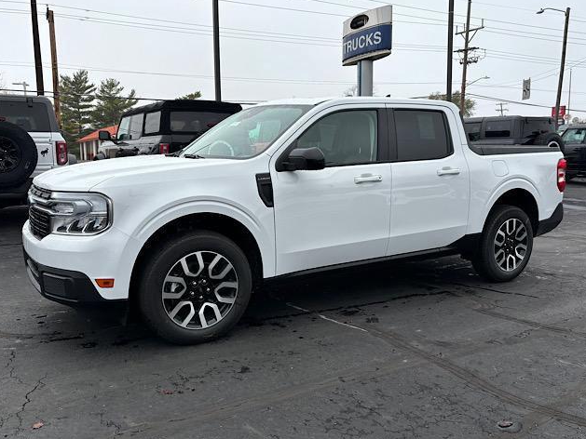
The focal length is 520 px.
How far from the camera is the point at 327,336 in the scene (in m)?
4.01

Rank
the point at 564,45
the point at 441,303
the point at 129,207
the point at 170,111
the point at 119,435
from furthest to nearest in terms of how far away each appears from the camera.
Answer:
the point at 564,45 → the point at 170,111 → the point at 441,303 → the point at 129,207 → the point at 119,435

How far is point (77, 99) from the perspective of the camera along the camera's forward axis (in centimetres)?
7375

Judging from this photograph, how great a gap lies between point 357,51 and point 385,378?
1270 centimetres

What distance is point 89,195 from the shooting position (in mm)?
3411

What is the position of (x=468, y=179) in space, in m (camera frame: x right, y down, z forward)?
(1.68, -0.38, 5.03)

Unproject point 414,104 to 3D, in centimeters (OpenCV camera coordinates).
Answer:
(113, -107, 490)

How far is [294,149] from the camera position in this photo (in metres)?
4.06

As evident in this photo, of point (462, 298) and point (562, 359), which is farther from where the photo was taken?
point (462, 298)

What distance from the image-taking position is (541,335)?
160 inches

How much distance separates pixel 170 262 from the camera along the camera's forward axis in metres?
3.59

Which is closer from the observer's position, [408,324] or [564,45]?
[408,324]

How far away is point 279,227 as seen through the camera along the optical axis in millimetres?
3990

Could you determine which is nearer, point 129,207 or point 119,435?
point 119,435

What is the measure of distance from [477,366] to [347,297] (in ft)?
5.61

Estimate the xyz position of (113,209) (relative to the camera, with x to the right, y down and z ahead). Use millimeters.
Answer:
(-1163, -63, 3394)

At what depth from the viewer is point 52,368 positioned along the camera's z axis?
3417 millimetres

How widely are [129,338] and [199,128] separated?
23.0 feet

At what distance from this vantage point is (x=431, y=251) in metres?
4.94

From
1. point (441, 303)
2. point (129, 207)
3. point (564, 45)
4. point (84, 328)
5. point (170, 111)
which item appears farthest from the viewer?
point (564, 45)

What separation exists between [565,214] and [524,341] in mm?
8413

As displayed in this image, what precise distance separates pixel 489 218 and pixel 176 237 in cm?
327

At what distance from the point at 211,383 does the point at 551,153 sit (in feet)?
15.1
